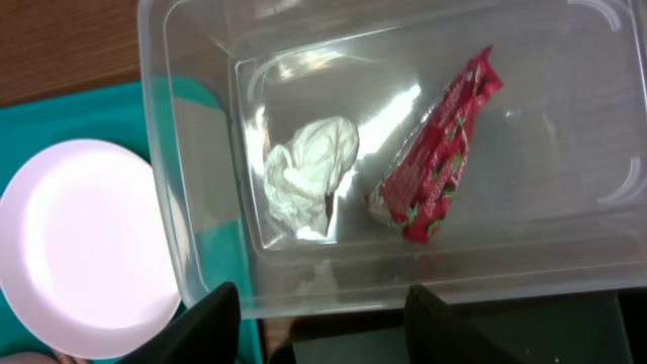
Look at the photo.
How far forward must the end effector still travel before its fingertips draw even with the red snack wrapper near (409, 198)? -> About 11 cm along the axis.
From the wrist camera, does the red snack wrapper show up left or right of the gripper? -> I'd say right.
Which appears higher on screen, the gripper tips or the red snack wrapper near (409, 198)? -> In the picture, the red snack wrapper near (409, 198) appears higher than the gripper tips.
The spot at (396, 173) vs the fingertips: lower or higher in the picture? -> In the picture, the spot at (396, 173) appears higher than the fingertips.
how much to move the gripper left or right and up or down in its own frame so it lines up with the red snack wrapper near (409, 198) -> You'd move 6 cm right and 3 cm down.
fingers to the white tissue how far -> 13 cm.
